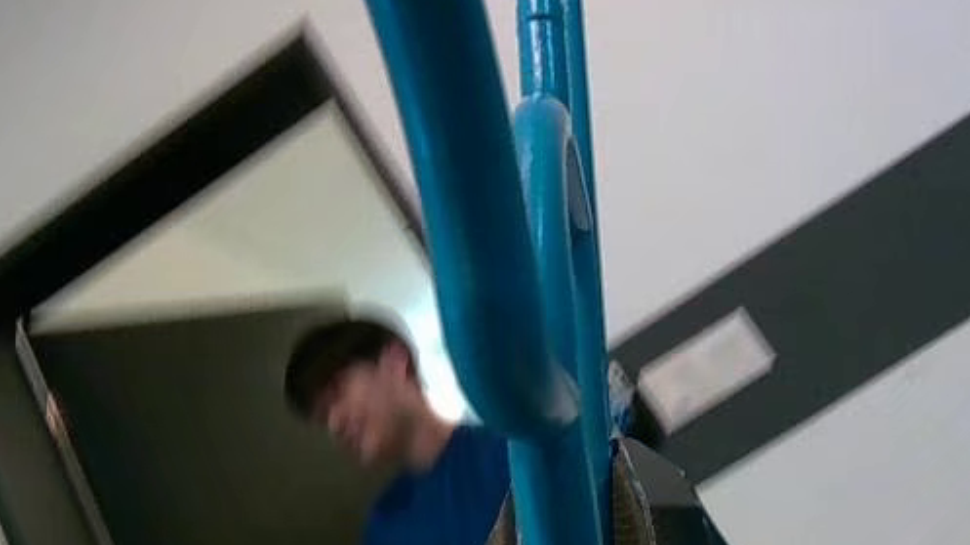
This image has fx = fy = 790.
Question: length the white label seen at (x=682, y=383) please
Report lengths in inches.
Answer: Best guess, 6.5 in.

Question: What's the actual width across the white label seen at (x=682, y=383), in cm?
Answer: Maybe 9.0 cm.

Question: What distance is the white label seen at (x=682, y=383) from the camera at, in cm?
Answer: The camera is 102.1 cm from the white label seen at (x=682, y=383).

